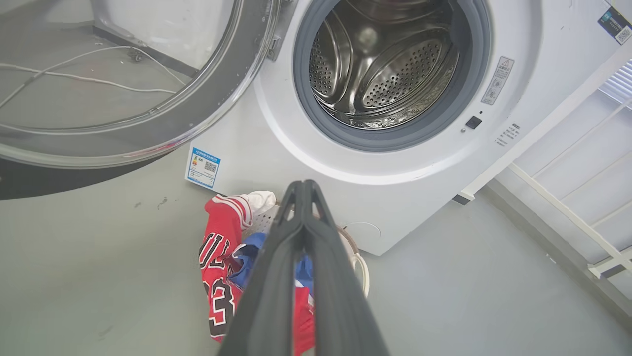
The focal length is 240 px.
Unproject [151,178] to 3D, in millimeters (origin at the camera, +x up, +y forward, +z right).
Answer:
(-20, 631, -426)

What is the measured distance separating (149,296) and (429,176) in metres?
0.62

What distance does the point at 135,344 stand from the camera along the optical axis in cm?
39.0

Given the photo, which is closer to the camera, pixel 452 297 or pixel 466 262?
pixel 452 297

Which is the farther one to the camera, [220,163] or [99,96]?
[99,96]

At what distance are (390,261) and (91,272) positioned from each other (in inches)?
30.07

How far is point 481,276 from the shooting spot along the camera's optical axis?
94.3 cm

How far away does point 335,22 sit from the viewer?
0.72 meters

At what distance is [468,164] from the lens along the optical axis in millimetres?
512

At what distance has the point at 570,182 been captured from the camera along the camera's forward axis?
148.0cm

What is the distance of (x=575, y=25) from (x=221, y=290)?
67.9 cm

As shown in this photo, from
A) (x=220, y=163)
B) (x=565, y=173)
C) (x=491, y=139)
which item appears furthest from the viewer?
(x=565, y=173)

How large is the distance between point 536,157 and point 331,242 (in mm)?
2146

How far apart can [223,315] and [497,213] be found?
1.68 meters

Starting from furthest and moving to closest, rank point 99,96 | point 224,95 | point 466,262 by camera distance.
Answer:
1. point 466,262
2. point 99,96
3. point 224,95

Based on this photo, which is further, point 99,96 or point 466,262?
point 466,262

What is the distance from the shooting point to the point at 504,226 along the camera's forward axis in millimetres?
1368

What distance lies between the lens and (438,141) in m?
0.51

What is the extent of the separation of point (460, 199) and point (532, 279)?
1.571 ft

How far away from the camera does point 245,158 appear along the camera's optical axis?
0.57 metres

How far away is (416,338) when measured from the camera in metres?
0.63

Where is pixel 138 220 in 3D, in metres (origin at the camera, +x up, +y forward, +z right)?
(-0.113, 0.541, -0.398)

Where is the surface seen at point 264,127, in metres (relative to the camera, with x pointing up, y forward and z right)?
(0.090, 0.512, -0.104)
